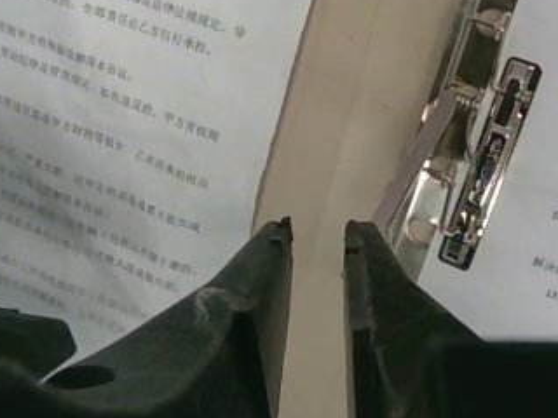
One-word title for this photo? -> Paperwork
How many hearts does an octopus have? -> Three hearts
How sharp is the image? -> It is a little soft and grainy, with the small print hard to read in places.
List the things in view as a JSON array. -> ["printed papers", "metal clip", "gripper fingers", "beige surface"]
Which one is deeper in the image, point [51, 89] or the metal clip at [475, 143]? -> Point [51, 89]
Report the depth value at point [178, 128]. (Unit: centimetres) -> ~25.6 cm
